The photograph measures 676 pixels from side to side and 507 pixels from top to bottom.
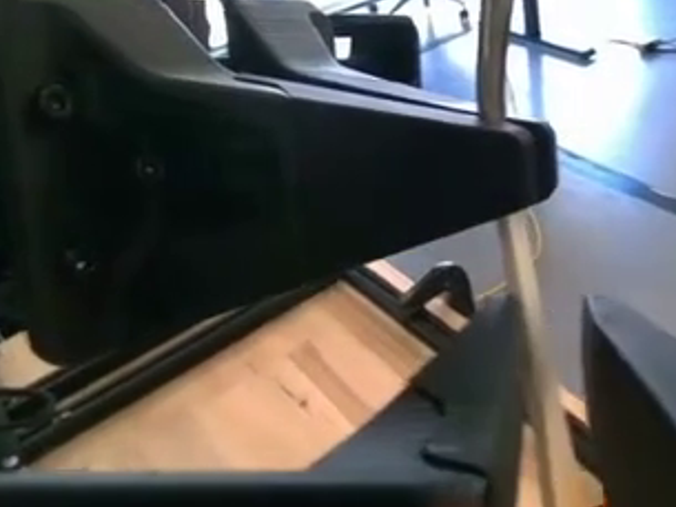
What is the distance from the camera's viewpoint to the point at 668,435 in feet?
0.214

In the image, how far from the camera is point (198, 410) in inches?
26.01

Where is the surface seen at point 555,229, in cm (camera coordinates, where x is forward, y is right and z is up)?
(218.3, 68.1, 7.4)

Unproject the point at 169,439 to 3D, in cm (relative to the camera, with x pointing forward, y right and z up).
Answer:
(64.3, -13.2, -15.1)

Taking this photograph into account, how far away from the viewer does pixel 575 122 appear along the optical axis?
2683mm

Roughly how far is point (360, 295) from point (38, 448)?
29.5 cm

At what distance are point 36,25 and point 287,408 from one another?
541mm

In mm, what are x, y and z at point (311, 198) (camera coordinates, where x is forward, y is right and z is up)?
(113, -3, 9)

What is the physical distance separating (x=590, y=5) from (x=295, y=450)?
3635 millimetres

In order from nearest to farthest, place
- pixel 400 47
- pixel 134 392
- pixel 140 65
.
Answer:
1. pixel 140 65
2. pixel 400 47
3. pixel 134 392

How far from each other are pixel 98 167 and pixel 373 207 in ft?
0.160

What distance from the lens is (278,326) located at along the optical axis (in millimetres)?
723

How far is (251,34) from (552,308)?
73.61 inches

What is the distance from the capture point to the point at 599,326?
0.291ft

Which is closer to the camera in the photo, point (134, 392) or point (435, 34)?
point (134, 392)

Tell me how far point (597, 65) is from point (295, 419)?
9.535 feet

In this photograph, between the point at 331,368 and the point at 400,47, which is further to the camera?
the point at 331,368

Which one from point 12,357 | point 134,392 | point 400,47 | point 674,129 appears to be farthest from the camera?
point 674,129

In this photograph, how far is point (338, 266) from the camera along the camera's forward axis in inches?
4.51

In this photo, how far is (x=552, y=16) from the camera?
3603 mm

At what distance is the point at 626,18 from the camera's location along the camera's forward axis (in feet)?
11.069

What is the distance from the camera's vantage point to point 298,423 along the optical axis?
0.618 meters

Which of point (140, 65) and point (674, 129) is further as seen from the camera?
point (674, 129)
